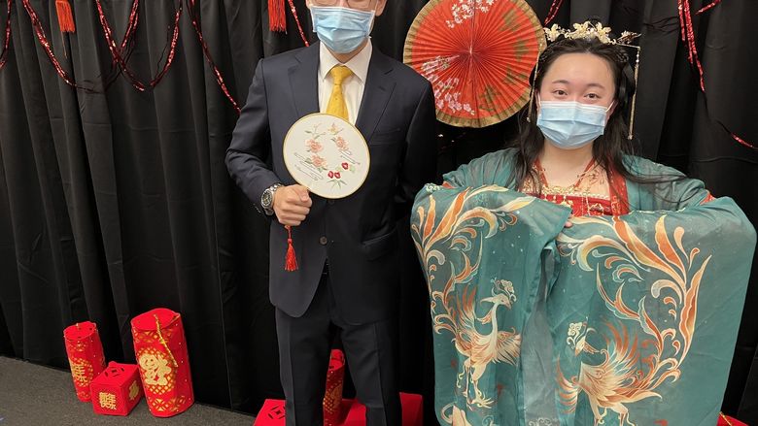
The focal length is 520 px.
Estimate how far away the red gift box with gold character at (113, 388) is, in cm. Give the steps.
Endpoints: (114, 361), (114, 415)
Physical size ≈ 22.1 cm
Size in the image = 415 - 361 = 54 px
Distance = focal length × physical size / size in the image = 520 × 22.1 / 54 = 212.8 cm
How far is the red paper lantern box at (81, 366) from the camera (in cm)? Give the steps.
Endpoints: (72, 325), (90, 402)
Physical size ≈ 33.1 cm
Size in the image = √((90 - 72)² + (402 - 325)²) = 79 px
Distance = focal length × physical size / size in the image = 520 × 33.1 / 79 = 217.9 cm
